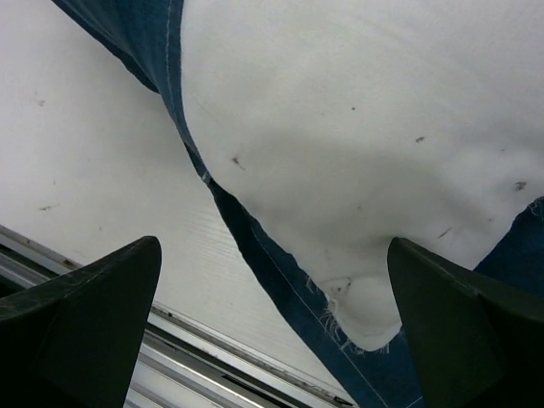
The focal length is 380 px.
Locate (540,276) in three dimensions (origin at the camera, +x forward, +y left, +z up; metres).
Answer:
(0.227, -0.162, -0.044)

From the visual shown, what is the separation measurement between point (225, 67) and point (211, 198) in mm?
195

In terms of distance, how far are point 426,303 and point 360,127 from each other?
2.31 inches

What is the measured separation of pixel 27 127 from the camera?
1.267ft

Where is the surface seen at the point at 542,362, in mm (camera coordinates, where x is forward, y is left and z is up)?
(62, -44, -26)

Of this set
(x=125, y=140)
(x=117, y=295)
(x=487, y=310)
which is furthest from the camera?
(x=125, y=140)

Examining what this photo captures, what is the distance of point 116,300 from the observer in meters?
0.11

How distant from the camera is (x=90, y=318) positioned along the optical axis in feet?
0.32

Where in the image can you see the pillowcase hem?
(257, 251)

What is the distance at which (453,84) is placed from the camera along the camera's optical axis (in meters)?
0.12

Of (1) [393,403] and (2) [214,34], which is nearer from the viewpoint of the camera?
(2) [214,34]

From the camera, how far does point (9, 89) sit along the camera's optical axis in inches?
15.50

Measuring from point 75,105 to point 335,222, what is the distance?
322mm

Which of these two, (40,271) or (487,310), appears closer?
(487,310)

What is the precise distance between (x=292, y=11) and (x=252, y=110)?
34 millimetres

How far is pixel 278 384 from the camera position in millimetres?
302

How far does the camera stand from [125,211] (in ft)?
1.14

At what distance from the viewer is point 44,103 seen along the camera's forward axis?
1.238 ft
